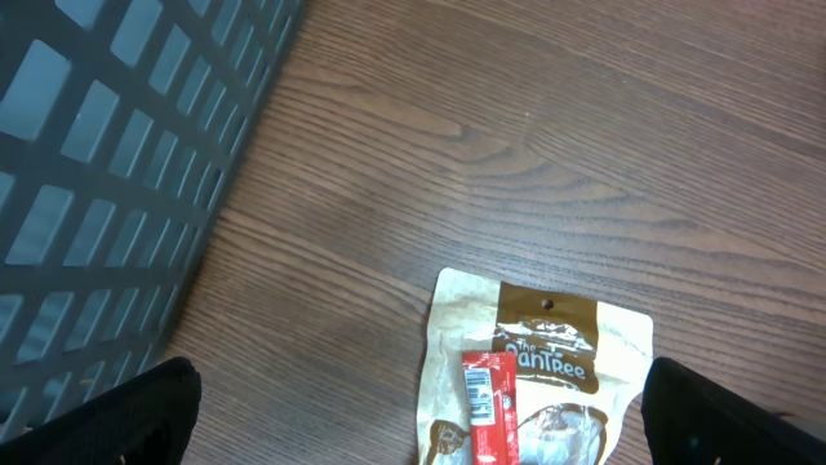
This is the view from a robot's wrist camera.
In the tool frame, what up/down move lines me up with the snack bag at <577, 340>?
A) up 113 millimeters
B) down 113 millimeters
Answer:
B
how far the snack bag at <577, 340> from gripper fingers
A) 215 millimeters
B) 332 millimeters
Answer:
A
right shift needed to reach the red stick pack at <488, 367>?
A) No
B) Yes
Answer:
B
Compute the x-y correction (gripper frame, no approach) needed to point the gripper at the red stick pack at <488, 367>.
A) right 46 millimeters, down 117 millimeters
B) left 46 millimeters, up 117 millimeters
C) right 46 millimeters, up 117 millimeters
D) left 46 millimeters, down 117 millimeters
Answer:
A
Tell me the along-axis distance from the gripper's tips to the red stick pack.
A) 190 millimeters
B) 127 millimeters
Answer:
B
